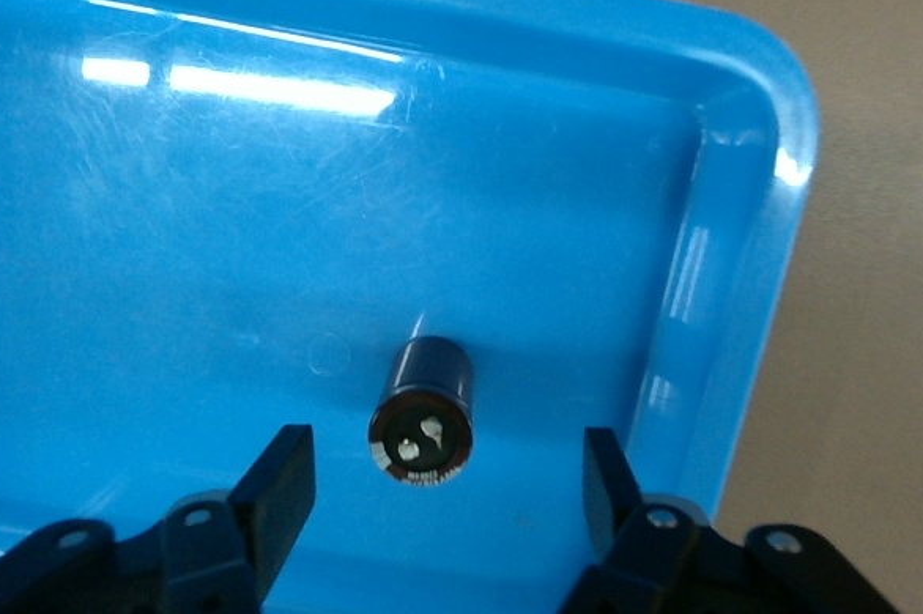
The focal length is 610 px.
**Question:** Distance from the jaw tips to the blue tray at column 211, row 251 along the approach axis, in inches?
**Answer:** 2.0 in more.

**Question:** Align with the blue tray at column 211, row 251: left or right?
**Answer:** Pretty sure it's left.

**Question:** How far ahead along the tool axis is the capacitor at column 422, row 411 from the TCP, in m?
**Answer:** Roughly 0.009 m ahead of the tips.

